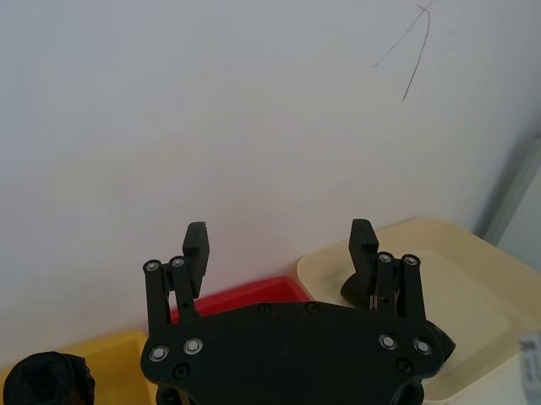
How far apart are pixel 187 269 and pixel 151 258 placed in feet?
0.806

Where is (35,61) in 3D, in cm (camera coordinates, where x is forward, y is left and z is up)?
(24.2, 17.2, 10.7)

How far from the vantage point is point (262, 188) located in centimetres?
40.6

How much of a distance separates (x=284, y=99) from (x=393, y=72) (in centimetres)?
17.0

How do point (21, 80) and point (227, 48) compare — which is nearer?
point (21, 80)

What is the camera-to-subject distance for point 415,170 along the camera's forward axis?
0.560 meters

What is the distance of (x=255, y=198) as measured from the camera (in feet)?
1.337

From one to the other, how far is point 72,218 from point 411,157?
479mm

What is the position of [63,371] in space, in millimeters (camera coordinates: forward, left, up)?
(237, 149, -119)

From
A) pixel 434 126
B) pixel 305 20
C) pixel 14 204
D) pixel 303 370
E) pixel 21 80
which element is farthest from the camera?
pixel 434 126

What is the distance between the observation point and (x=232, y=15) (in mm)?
297

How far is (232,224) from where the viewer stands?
0.407 m

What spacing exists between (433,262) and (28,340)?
63.2 centimetres

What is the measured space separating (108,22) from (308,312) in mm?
266

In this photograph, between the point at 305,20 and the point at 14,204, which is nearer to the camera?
the point at 14,204

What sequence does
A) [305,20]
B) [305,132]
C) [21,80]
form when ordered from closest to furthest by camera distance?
[21,80] → [305,20] → [305,132]

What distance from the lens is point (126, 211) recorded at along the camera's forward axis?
329mm

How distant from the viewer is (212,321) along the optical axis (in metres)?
0.109

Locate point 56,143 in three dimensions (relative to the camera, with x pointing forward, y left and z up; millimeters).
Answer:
(271, 176, 52)

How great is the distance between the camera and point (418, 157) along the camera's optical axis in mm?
546

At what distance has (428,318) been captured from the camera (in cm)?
51.4

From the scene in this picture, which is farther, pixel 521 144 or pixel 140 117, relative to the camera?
pixel 521 144

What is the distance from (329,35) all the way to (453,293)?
1.538ft
